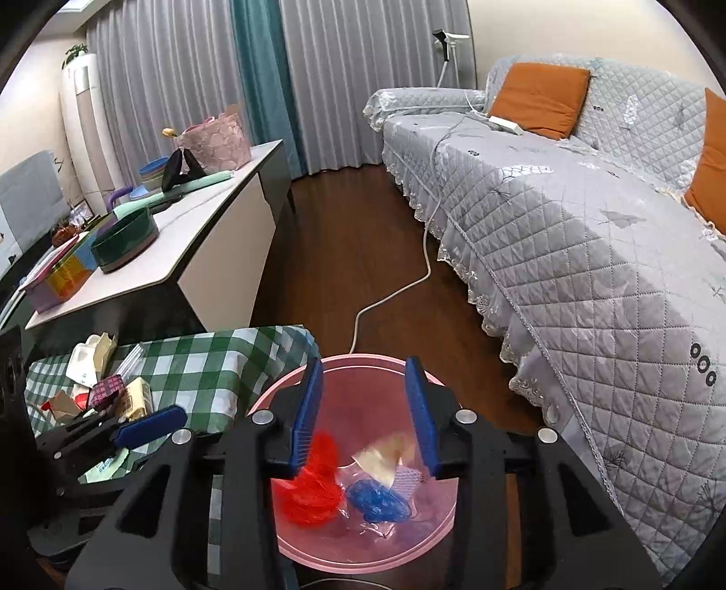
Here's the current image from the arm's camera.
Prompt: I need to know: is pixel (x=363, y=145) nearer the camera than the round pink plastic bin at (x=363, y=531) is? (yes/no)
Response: no

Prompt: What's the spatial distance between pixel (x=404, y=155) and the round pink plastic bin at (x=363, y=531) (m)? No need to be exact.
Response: about 1.19 metres

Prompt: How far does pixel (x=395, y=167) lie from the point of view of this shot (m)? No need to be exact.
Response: about 1.21 metres

